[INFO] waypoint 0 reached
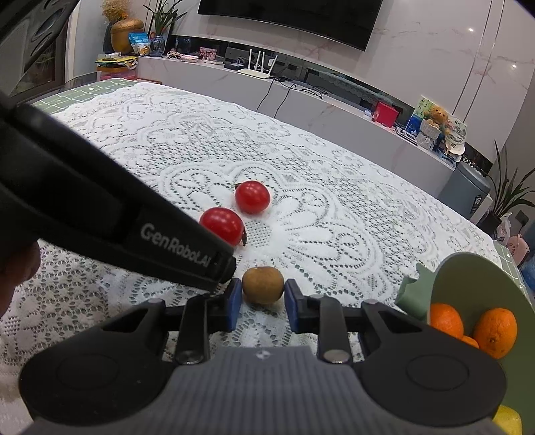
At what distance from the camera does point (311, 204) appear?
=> Roughly 27.4 cm.
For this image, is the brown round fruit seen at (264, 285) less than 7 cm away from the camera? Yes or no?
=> No.
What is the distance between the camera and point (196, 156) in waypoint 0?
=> Roughly 29.1 cm.
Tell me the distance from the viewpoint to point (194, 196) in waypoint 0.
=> Roughly 23.5 cm.
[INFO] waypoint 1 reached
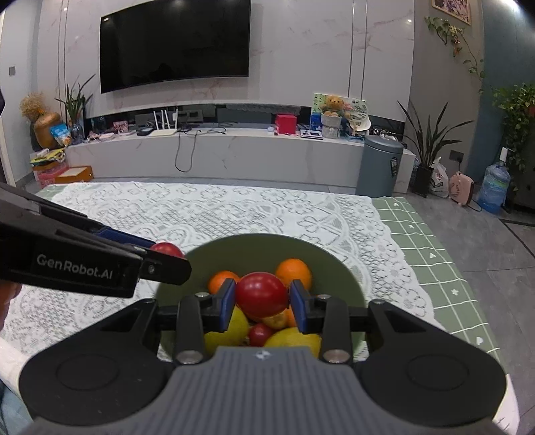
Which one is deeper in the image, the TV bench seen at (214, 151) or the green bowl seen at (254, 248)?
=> The TV bench.
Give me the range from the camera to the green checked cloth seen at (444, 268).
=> Roughly 36.3 cm.
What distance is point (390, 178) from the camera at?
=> Roughly 134.4 cm.
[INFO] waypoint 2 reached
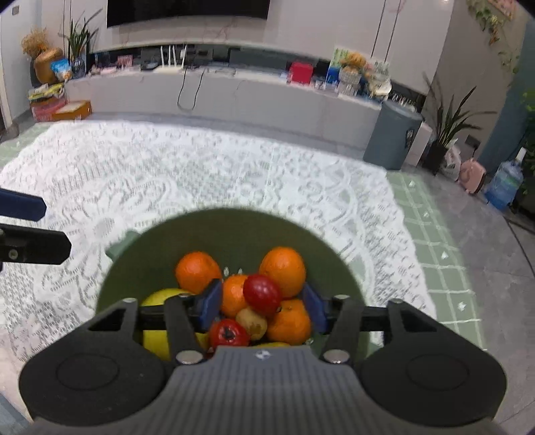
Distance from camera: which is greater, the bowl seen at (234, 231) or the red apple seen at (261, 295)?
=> The bowl.
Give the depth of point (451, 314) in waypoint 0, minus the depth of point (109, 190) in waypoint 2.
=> -21.2 cm.
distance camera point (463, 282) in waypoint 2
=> Roughly 29.9 cm.
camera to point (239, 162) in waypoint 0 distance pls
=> Roughly 30.1 cm.
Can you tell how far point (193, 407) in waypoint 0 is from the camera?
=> Roughly 3.7 cm.
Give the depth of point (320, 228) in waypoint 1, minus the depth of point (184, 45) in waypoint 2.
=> -88.1 cm.
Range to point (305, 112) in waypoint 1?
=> Roughly 168.7 cm.
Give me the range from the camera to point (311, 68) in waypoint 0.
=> Roughly 144.1 cm.
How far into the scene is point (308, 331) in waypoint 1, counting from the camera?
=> Roughly 9.5 cm.
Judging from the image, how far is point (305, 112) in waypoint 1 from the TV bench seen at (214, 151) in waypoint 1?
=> Roughly 72.4 cm.
